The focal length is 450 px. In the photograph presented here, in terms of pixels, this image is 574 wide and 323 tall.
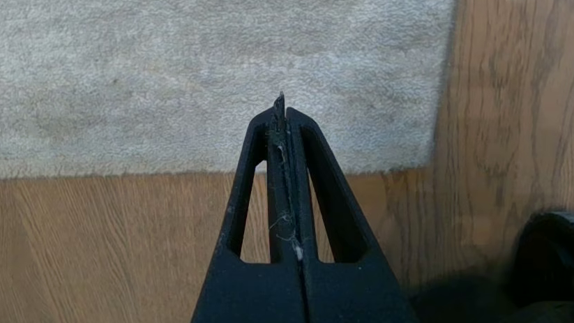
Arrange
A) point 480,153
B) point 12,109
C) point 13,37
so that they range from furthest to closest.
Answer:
1. point 480,153
2. point 12,109
3. point 13,37

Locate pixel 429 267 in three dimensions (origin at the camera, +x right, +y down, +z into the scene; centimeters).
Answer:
(17.9, 13.5, 59.8)

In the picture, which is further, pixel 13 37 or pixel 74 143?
pixel 74 143

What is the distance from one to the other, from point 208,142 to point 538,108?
1.172 ft

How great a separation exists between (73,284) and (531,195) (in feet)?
1.931

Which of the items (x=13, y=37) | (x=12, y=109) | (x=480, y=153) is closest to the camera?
(x=13, y=37)

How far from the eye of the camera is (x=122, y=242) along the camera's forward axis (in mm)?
554

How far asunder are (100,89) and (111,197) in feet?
0.449

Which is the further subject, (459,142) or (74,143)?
(459,142)

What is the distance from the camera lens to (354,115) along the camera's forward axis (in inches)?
18.99

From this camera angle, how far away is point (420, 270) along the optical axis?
1.965ft

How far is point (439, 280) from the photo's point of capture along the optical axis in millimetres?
609

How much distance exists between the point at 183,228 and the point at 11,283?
10.48 inches

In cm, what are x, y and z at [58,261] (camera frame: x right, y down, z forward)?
(-30.2, 13.2, 56.6)

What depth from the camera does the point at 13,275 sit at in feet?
1.894

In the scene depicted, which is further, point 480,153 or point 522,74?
point 480,153

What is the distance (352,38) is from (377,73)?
0.149 feet

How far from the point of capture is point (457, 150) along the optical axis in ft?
1.718

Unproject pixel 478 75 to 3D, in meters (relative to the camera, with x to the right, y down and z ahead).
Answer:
(0.198, -0.090, 0.486)

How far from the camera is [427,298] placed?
0.610 m

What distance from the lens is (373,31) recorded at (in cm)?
44.9

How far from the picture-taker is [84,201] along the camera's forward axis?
52.5 cm

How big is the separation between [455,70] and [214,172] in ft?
0.929
